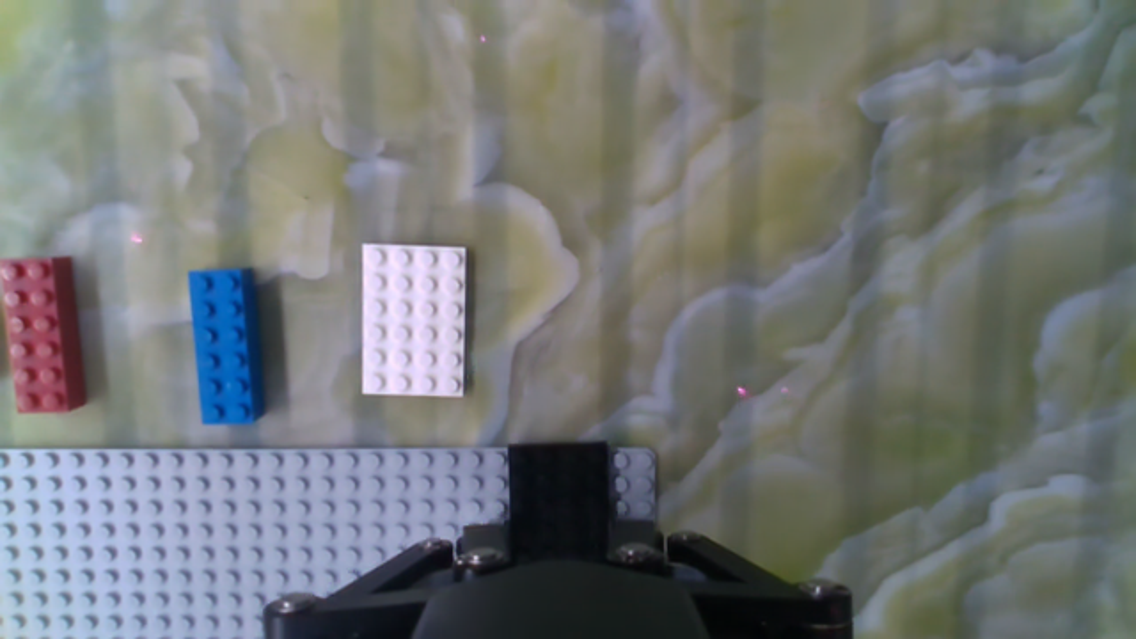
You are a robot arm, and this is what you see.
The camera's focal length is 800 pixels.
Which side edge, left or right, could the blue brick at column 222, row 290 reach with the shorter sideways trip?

left

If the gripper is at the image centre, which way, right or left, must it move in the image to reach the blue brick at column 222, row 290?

left

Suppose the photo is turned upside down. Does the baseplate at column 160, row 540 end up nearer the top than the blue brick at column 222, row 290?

yes

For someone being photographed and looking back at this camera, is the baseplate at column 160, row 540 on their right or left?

right

